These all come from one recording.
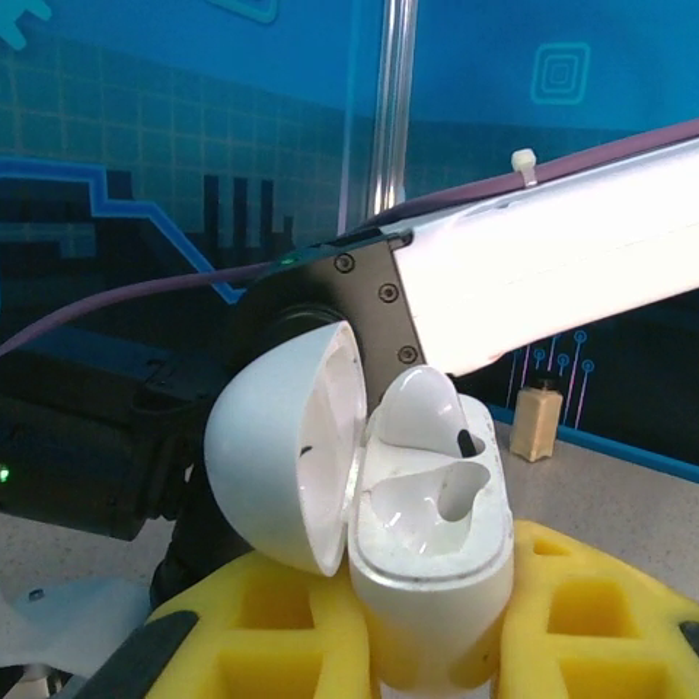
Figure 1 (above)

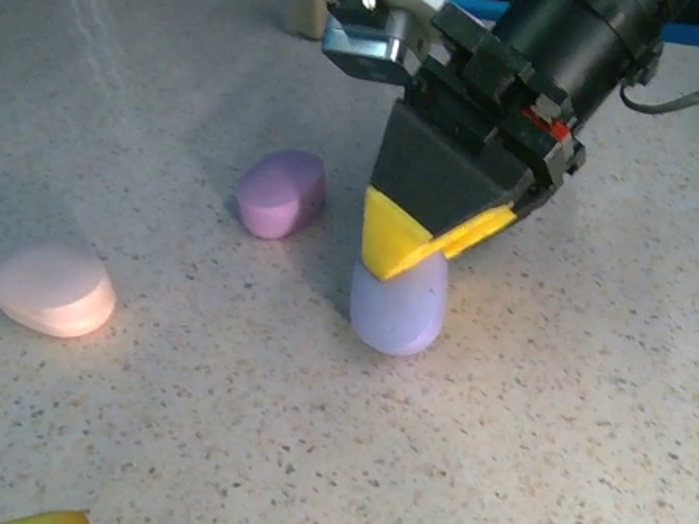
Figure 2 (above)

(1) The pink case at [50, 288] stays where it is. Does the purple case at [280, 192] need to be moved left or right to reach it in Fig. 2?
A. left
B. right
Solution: A
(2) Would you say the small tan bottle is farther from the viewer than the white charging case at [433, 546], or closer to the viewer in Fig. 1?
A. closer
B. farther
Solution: B
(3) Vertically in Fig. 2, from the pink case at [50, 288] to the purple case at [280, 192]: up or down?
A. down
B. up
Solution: B
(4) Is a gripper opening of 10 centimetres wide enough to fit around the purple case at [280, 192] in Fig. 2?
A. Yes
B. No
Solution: A
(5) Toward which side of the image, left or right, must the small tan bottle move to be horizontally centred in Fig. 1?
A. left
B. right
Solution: A
